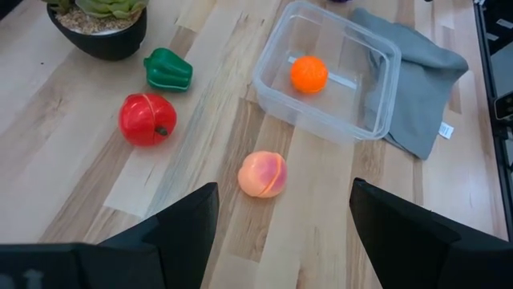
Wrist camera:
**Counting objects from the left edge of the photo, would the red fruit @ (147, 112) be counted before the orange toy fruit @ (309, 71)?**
Yes

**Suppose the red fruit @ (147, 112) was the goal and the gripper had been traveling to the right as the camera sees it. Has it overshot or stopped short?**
Overshot

